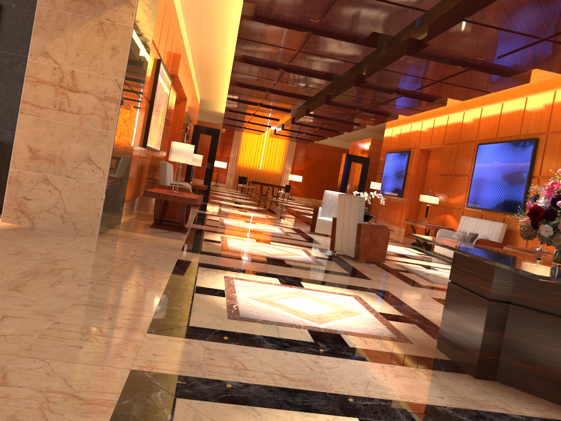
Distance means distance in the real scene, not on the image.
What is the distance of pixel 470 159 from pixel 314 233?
407cm

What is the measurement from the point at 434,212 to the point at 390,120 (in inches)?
125

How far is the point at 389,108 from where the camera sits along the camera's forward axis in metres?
12.3

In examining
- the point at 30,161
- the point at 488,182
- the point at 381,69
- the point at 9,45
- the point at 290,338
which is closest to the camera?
the point at 290,338

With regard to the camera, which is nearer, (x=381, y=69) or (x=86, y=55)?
(x=86, y=55)

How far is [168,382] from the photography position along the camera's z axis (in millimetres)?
2180

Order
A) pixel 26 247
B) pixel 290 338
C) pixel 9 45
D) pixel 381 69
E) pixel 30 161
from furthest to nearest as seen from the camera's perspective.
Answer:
pixel 381 69
pixel 9 45
pixel 30 161
pixel 26 247
pixel 290 338

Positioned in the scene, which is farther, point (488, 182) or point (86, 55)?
point (488, 182)

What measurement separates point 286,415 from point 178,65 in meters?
8.79

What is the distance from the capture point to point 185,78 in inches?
457

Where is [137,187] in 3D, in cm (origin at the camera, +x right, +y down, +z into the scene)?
(-239, -6, 812)

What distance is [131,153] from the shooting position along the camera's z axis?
6631 millimetres

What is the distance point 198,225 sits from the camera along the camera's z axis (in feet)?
26.9

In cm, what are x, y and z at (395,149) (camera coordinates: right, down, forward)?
(380, -138, 1609)

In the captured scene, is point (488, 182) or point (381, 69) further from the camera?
point (488, 182)

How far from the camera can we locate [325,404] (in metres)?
2.24

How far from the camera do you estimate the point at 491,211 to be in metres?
9.88

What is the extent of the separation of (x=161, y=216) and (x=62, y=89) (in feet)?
8.52

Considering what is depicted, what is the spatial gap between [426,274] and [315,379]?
5026 millimetres

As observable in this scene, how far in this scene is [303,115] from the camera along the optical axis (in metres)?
16.5

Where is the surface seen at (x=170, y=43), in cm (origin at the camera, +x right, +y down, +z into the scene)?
(-205, -276, 905)

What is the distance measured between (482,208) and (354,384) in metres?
8.64

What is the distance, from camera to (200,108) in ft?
88.8
